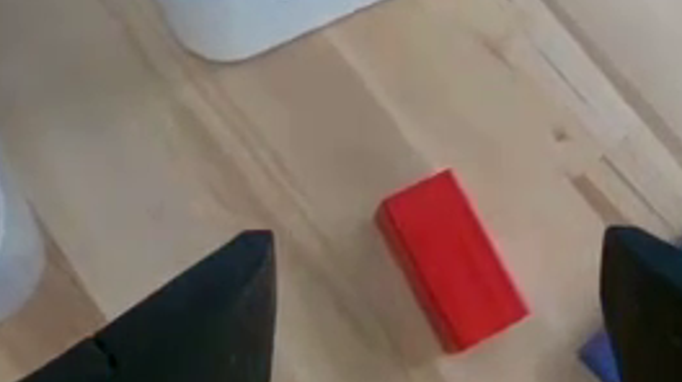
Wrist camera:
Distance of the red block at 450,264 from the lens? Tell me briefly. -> Relative to the camera, the red block at 450,264 sits at a depth of 30.2 centimetres.
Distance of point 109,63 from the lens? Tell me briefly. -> Relative to the camera, point 109,63 sits at a depth of 34.0 centimetres.
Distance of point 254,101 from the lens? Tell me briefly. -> Relative to the camera, point 254,101 sits at a depth of 34.1 centimetres.
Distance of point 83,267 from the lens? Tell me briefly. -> Relative to the camera, point 83,267 sits at a depth of 32.1 centimetres.
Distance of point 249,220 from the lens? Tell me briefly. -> Relative to the camera, point 249,220 sits at a depth of 33.0 centimetres.
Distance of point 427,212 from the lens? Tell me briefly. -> Relative to the camera, point 427,212 sits at a depth of 30.5 centimetres.
